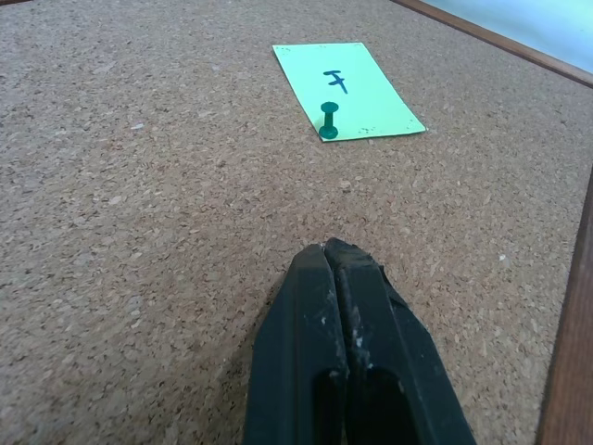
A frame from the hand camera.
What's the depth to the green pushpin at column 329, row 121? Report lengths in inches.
roughly 5.6 inches
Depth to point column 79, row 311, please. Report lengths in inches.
roughly 3.4 inches
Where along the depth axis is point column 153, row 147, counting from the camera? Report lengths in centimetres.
roughly 12.4 centimetres
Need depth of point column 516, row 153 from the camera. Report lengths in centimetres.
roughly 16.3 centimetres
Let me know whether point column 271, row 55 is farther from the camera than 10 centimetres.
yes
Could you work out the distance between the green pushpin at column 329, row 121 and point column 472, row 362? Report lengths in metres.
roughly 0.096 metres
